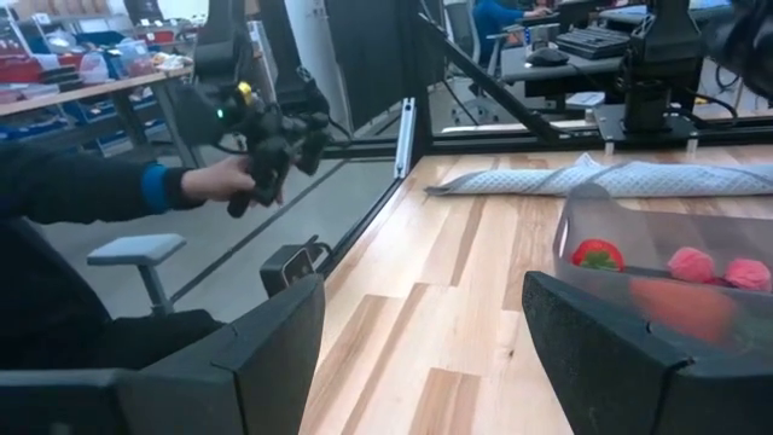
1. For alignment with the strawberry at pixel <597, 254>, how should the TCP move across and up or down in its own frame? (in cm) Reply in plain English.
Go 16 centimeters to the right and 8 centimeters down.
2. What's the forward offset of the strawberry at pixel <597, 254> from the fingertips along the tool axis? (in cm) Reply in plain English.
Around 20 centimeters forward.
